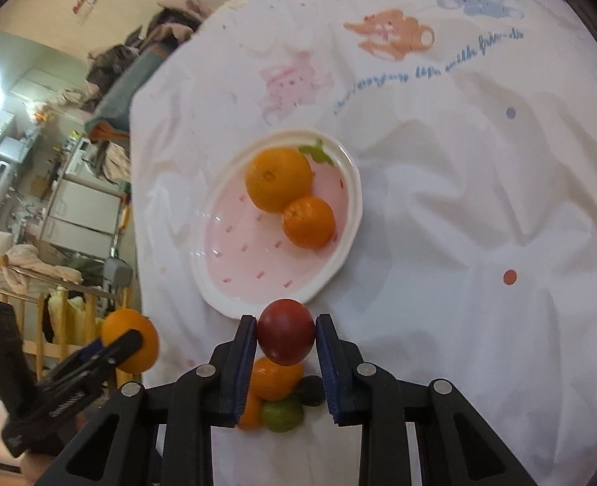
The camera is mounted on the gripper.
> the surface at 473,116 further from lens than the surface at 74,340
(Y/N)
N
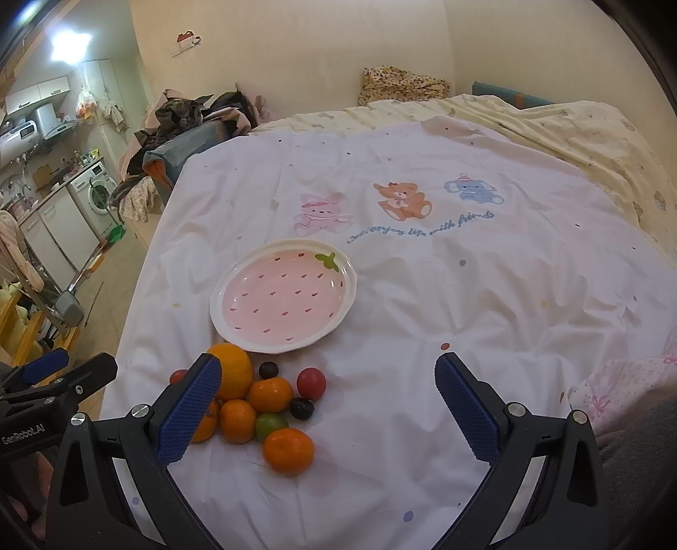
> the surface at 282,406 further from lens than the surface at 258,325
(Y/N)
N
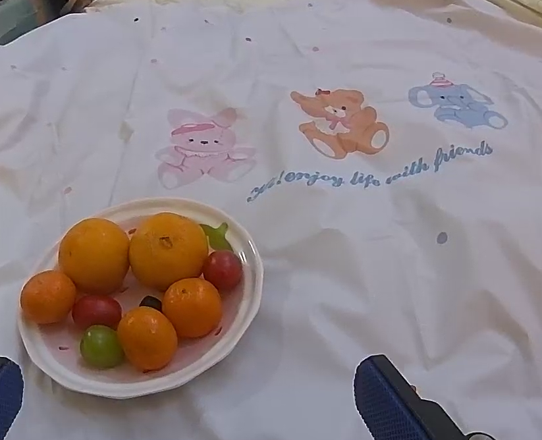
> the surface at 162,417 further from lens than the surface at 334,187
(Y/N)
N
